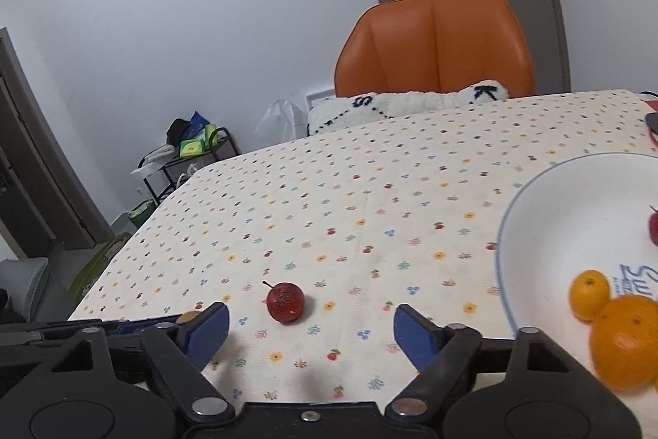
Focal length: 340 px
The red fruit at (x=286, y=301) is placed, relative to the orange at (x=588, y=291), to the left in this shot.
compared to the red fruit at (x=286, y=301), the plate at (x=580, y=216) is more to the right in this shot.
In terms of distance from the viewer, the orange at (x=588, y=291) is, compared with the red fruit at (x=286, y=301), closer.
